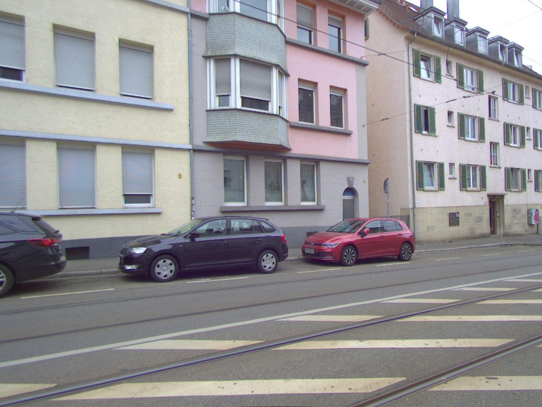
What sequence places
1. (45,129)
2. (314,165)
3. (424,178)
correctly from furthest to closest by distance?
1. (424,178)
2. (314,165)
3. (45,129)

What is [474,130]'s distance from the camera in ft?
67.4

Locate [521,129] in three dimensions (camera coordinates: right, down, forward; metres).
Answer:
(17.68, -5.00, 23.14)

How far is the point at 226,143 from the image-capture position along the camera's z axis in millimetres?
12188

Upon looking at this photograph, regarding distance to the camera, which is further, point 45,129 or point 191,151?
point 191,151

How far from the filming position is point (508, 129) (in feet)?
74.8

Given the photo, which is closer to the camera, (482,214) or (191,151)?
(191,151)

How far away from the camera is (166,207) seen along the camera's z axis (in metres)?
11.2

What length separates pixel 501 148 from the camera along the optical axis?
2190 cm

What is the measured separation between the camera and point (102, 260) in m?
8.99

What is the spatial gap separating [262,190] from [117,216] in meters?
5.19

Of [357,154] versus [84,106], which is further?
[357,154]

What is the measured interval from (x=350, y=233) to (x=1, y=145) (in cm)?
1012

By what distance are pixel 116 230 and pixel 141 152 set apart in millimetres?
2528

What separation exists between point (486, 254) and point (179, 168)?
1135 cm

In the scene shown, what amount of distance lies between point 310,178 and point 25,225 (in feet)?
35.2

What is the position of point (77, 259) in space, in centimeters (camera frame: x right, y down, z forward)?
(-509, 142, 892)

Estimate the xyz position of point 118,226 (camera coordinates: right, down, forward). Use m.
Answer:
(-4.72, 0.69, 10.47)

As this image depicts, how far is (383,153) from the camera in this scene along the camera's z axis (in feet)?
60.9

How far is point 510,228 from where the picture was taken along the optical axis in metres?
22.4

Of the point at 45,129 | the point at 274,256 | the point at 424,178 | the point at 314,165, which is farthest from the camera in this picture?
the point at 424,178

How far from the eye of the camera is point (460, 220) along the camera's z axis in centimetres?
1951

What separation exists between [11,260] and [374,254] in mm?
10325
